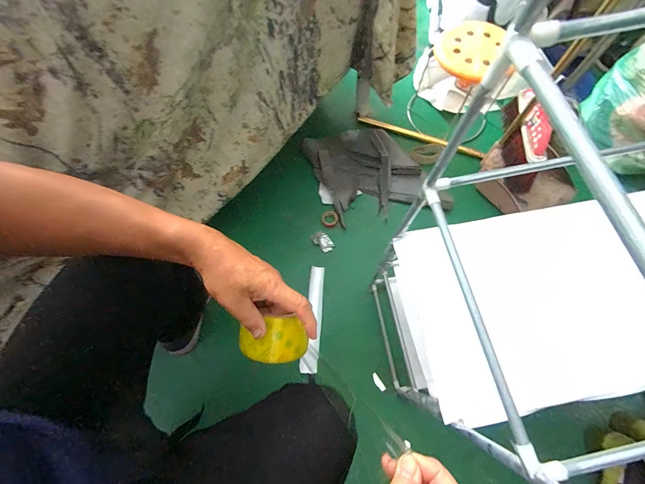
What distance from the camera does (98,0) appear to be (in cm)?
37.7

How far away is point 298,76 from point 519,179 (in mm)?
643

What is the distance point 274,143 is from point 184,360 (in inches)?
24.24

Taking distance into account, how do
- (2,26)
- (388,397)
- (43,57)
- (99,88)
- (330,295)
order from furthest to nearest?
(330,295) → (388,397) → (99,88) → (43,57) → (2,26)

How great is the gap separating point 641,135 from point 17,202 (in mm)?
1400

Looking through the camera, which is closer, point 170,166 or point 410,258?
point 170,166

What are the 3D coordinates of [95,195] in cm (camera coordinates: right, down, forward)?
(-22.9, -4.7, 29.8)

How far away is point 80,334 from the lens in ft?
2.22

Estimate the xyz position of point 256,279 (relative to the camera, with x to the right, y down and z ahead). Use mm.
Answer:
(-74, 42, 334)

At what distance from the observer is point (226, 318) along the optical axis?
0.84 meters

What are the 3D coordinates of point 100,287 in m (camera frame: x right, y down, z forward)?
(-0.520, 0.108, 0.691)

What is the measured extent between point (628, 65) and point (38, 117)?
141.0cm

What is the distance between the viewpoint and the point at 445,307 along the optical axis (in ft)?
2.47

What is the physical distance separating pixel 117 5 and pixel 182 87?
0.14 meters

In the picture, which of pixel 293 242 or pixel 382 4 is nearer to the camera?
pixel 382 4

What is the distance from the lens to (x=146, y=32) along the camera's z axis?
428 millimetres

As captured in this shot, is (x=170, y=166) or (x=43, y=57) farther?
(x=170, y=166)

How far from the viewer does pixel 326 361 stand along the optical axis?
2.593 ft

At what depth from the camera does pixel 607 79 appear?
923mm

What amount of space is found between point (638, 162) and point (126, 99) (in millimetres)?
1356

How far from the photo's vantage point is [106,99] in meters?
0.45

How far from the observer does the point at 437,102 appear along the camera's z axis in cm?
106.8

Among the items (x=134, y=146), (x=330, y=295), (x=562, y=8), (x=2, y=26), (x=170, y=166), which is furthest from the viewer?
(x=562, y=8)
